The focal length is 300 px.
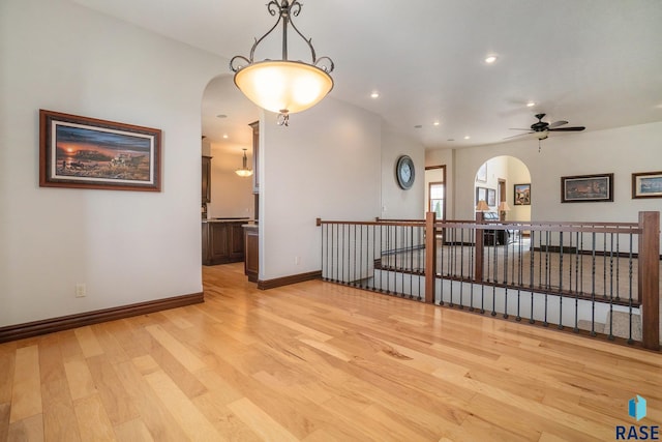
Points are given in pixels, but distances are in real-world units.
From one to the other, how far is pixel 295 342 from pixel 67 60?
3.24 meters

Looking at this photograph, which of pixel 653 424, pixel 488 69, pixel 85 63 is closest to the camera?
pixel 653 424

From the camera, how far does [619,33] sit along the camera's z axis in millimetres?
3115

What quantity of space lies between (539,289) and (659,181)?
5.18 meters

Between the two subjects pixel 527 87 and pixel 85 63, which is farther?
pixel 527 87

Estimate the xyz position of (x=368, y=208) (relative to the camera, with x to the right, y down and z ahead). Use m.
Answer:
(0.76, -0.25, 5.95)

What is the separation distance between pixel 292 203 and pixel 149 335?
2.50 meters

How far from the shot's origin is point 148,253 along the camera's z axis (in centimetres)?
319

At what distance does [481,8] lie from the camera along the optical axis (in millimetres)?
2764

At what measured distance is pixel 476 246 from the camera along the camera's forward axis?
15.1 ft

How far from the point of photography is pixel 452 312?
315 cm

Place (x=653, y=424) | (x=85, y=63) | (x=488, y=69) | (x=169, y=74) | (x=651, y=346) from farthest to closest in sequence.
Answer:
(x=488, y=69), (x=169, y=74), (x=85, y=63), (x=651, y=346), (x=653, y=424)

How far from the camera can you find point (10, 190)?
246 cm

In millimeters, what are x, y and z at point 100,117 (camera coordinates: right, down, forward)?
(-2233, -1003, 2875)

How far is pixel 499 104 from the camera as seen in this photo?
17.3ft

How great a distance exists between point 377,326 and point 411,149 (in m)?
6.37

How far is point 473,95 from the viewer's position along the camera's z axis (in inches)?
193

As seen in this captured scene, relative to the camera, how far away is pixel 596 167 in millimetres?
7012

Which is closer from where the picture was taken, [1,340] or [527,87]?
[1,340]

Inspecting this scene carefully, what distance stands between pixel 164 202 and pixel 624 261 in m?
8.68

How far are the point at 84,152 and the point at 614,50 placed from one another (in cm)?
583

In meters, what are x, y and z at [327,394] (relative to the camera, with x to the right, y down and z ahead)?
(-0.02, 1.01, 1.72)
